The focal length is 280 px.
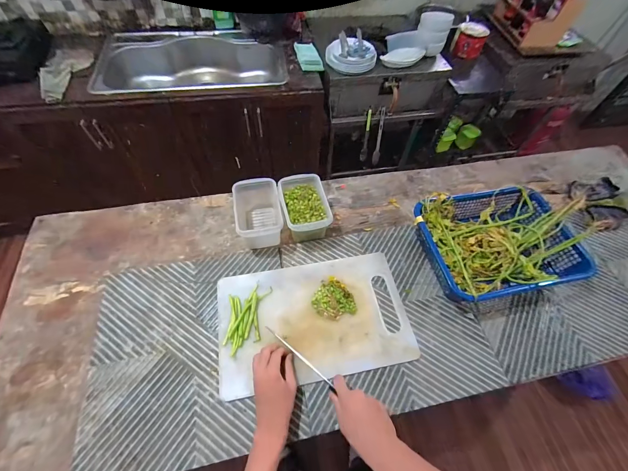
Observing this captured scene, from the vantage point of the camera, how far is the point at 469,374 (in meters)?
0.56

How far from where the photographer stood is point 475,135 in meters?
1.58

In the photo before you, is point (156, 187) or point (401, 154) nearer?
point (156, 187)

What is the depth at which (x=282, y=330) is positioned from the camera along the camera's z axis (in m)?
0.60

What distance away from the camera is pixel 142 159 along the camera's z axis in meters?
1.36

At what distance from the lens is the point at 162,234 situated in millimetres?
724

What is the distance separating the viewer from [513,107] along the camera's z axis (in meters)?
1.69

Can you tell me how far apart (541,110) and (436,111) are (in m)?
0.70

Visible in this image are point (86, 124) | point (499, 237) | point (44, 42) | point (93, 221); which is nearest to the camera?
point (499, 237)

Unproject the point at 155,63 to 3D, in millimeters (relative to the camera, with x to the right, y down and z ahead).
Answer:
(-813, -881, 1470)

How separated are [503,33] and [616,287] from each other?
1418 millimetres

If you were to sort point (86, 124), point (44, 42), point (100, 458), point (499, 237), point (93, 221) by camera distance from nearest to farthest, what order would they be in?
point (100, 458), point (499, 237), point (93, 221), point (86, 124), point (44, 42)

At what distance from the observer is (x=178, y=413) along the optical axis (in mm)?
520

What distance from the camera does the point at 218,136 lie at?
138.0cm

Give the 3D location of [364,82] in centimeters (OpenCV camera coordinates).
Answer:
(22.3, -68.4, 127.5)

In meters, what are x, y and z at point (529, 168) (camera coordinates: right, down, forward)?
(0.660, -0.206, 0.869)

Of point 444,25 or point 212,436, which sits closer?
point 212,436

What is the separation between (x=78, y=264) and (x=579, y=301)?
46.21 inches

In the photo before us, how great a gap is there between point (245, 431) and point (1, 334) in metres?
0.55

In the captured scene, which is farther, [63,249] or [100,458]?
[63,249]

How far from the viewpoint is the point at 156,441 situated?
0.49m

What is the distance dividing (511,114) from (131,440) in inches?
87.17

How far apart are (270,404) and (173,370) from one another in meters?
0.22
